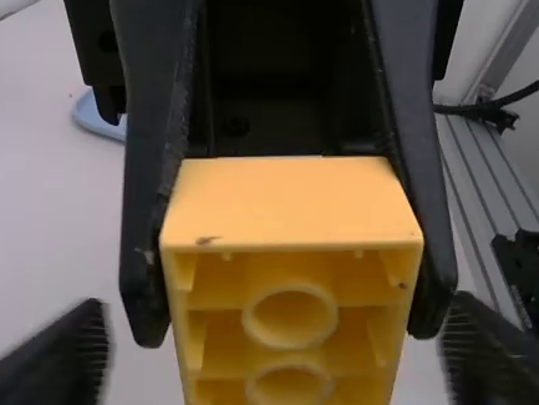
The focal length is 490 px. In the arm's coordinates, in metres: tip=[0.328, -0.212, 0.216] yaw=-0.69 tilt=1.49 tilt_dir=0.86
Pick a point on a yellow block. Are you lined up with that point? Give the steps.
Yellow block: at (291, 203)
Where the gripper would land, going straight down: (277, 322)
Offset right in the image ~ -0.008 m, ignoring height (the point only appears right of the landing spot because of the viewpoint)
Offset up in the image ~ -0.011 m, ignoring height (the point only appears above the landing spot because of the viewpoint)
Image right, in the arm's axes = (cos(yaw), sin(yaw)) = (cos(-0.69), sin(-0.69)) = (0.771, -0.637)
Image up, in the arm's axes = (-sin(yaw), cos(yaw)) = (0.637, 0.771)
Move = offset right * image right + offset up * image up = -0.008 * (0.771, -0.637) + (-0.011) * (0.637, 0.771) = (-0.013, -0.003) m
Target = tip + move = (0.328, -0.212) + (-0.013, -0.003) = (0.315, -0.215) m
Length of the move = sqrt((-0.013)**2 + (-0.003)**2) = 0.013 m
Lined up (within 0.02 m)? 0.013 < 0.02, so yes
